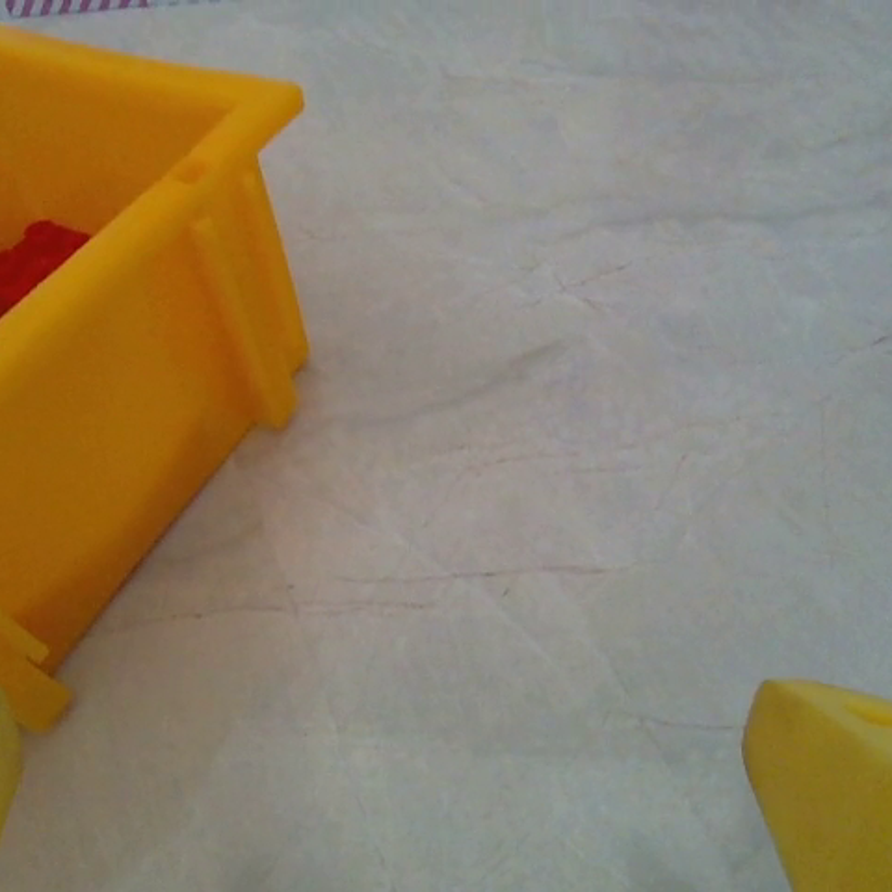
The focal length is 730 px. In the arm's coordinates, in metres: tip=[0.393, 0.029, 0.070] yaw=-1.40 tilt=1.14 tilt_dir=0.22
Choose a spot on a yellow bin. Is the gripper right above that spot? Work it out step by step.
Yellow bin: at (64, 411)
Where the gripper would land: (411, 823)
Gap right in the image ≈ -0.056 m
Gap up in the image ≈ 0.055 m
Image right, in the arm's axes = (cos(yaw), sin(yaw)) = (cos(-1.40), sin(-1.40)) = (0.170, -0.985)
Image up, in the arm's axes = (-sin(yaw), cos(yaw)) = (0.985, 0.170)
Move = gap right · image right + gap up · image up = -0.056 · (0.170, -0.985) + 0.055 · (0.985, 0.170) = (0.045, 0.065) m
New position = tip + move = (0.393, 0.029) + (0.045, 0.065) = (0.438, 0.094) m
Distance to move = √(0.045² + 0.065²) = 0.079 m
Lined up (within 0.02 m)? 0.079 ≥ 0.02, so no
